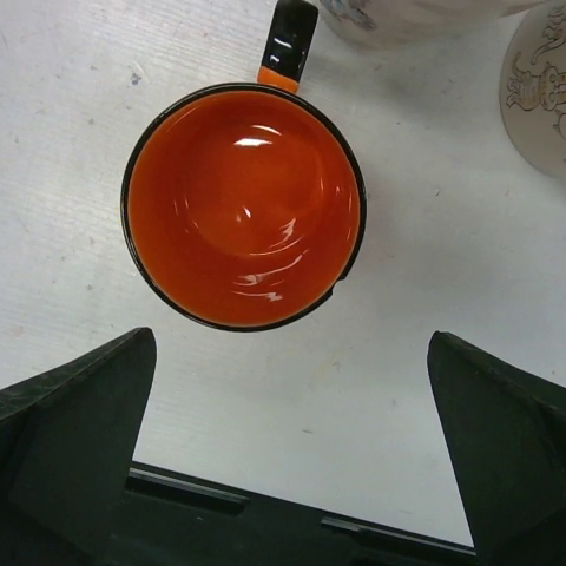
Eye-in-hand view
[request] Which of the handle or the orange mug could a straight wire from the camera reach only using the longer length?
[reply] the orange mug
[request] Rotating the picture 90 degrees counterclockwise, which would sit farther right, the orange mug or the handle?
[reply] the orange mug
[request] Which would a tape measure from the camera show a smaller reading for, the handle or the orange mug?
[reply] the handle
